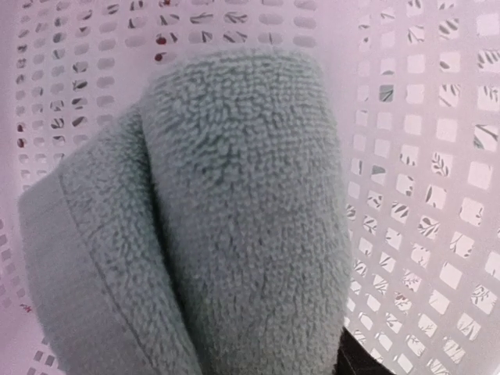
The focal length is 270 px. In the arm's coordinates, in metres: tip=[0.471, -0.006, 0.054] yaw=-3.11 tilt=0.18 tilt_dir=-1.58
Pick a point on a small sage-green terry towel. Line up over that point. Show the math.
Small sage-green terry towel: at (188, 251)
Going straight down, the gripper lands at: (248, 255)
Error right in the picture ≈ -0.013 m
Error up in the picture ≈ 0.045 m
Picture right, in the arm's axes = (cos(yaw), sin(yaw)) = (cos(-3.11), sin(-3.11)) = (-1.000, -0.032)
Picture up, in the arm's axes = (-sin(yaw), cos(yaw)) = (0.032, -1.000)
Move = error right × picture right + error up × picture up = -0.013 × (-1.000, -0.032) + 0.045 × (0.032, -1.000) = (0.014, -0.045) m
New position = tip + move = (0.471, -0.006) + (0.014, -0.045) = (0.485, -0.051) m
Distance to move = √(0.014² + (-0.045)²) = 0.047 m
Lined up before moving (within 0.02 m)? 0.047 ≥ 0.02, so no
